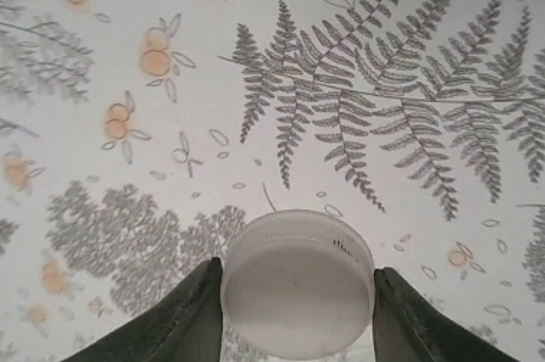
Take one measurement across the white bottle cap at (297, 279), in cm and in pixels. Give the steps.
Actual span ≈ 3.9 cm
Opposite edges: (297, 210), (297, 359)
Span in the image = 359 - 210 = 149 px
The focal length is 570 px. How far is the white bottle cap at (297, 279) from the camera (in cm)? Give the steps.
Depth = focal length · actual span / span in the image = 570 · 3.9 / 149 = 14.9 cm
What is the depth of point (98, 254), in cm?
28.2
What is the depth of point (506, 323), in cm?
25.8
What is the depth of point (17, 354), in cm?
31.7
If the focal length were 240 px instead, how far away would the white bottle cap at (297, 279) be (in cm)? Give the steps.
Depth = focal length · actual span / span in the image = 240 · 3.9 / 149 = 6.3 cm
